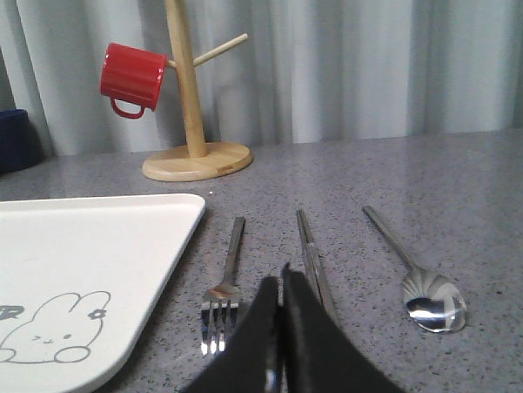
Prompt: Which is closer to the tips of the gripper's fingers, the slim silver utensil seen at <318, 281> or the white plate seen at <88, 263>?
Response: slim silver utensil

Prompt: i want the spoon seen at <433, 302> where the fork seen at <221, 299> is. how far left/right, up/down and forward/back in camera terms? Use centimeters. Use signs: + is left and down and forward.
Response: [+13.2, -0.2, +0.0]

